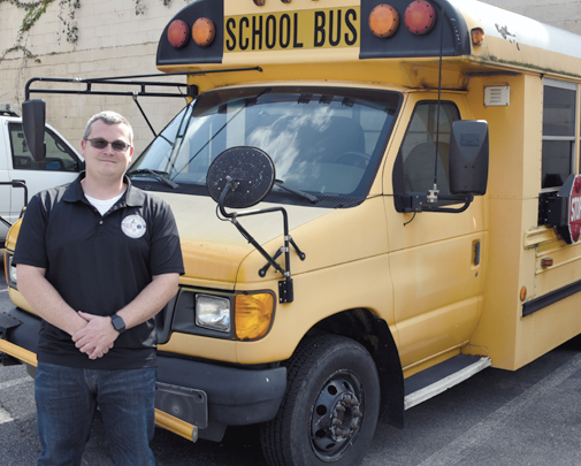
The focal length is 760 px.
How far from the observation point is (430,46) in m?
4.18

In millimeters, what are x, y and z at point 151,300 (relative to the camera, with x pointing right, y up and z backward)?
(-503, -246, -2770)

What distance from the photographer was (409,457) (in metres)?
4.35

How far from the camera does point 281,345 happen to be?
11.4 ft

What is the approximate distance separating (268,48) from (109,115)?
202 cm

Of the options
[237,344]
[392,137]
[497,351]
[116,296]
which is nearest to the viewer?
[116,296]

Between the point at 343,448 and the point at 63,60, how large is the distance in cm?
1331

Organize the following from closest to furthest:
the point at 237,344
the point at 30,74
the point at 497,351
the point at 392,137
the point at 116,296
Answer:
the point at 116,296 → the point at 237,344 → the point at 392,137 → the point at 497,351 → the point at 30,74

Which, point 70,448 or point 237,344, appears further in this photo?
point 237,344

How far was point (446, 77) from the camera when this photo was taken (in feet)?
15.0

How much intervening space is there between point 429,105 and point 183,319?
6.45 ft

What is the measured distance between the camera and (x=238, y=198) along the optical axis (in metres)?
3.15

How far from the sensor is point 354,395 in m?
3.96

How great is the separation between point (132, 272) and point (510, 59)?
2813mm

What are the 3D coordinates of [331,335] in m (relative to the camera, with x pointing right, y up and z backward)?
(0.21, -0.52, -3.87)

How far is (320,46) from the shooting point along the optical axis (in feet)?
14.8

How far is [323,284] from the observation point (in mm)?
3672

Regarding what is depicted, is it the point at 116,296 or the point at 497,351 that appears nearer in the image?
the point at 116,296

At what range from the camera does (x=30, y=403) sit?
510 centimetres

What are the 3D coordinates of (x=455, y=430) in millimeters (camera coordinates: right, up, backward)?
(1043, -1254, -4786)

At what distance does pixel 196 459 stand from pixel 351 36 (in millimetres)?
2562

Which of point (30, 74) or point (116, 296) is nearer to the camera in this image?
point (116, 296)

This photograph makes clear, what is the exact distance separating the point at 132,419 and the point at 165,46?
309 centimetres
